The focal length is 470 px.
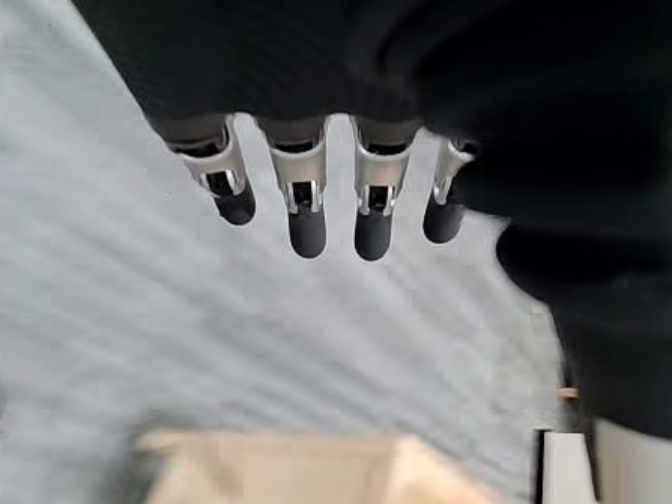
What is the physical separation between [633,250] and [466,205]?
0.077 ft

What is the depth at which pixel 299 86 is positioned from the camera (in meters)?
0.075

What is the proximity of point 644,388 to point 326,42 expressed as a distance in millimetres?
62

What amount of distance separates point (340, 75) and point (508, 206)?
0.030 meters

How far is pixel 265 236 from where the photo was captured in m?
0.797

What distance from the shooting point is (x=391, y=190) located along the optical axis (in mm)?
153

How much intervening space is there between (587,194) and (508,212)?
0.040 feet

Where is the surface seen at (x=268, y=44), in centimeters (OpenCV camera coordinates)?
(-0.9, -2.8, 7.0)

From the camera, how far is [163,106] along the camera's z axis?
0.084m

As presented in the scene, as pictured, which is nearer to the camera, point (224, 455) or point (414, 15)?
point (414, 15)

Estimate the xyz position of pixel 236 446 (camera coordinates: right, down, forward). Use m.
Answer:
(-0.103, 0.200, 0.467)

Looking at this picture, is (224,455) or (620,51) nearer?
(620,51)

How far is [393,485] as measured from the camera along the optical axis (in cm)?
32.3

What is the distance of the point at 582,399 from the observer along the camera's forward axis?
0.071m

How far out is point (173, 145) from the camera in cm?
10.6

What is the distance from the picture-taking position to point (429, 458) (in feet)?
1.068

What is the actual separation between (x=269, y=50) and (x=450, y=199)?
0.275 feet

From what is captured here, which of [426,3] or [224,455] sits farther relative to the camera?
[224,455]

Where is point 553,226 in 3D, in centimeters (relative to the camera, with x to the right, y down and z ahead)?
(2.8, -0.3, 6.1)

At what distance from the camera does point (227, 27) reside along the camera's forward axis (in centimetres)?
6.8
